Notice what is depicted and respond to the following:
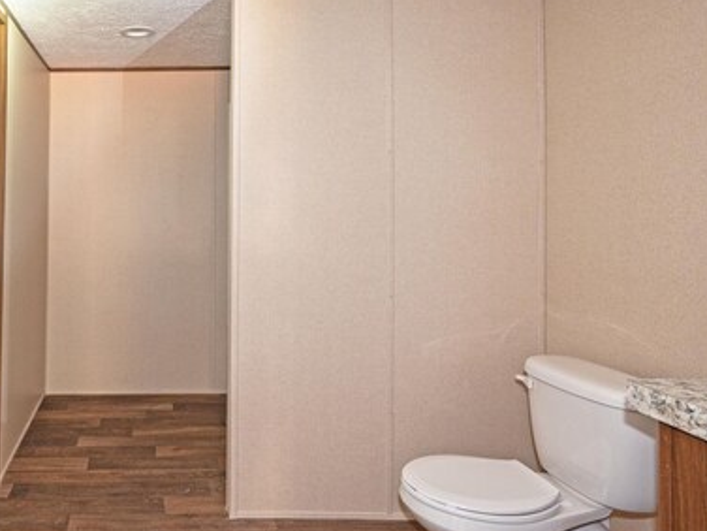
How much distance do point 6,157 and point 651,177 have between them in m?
2.74

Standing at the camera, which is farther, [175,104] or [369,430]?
[175,104]

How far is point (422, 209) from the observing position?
8.83 feet

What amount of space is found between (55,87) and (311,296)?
2.78 metres

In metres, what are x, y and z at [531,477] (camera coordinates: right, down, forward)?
(0.56, 0.68, 2.10)

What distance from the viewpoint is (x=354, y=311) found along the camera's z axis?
2.67m

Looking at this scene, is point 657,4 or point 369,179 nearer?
point 657,4

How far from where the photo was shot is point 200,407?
4.14 metres

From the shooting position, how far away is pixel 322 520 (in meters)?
2.65

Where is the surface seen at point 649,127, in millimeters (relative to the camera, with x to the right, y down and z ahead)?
(953, -450, 2193)

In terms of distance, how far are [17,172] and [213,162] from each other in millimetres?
1500

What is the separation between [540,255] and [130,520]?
6.70ft

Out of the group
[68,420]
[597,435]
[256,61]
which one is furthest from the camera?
[68,420]

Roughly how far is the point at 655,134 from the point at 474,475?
124 centimetres

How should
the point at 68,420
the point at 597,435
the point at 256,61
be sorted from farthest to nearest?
the point at 68,420 > the point at 256,61 > the point at 597,435

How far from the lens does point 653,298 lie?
2175 mm

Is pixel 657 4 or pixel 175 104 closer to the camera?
pixel 657 4

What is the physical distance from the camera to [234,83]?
2605 millimetres

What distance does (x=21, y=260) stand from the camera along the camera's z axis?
3286 mm

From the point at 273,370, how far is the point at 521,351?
104 cm

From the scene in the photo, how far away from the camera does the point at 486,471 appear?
2127mm

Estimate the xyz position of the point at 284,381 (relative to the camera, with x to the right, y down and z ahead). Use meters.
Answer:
(-0.30, 0.49, 2.64)

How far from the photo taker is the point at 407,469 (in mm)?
2088
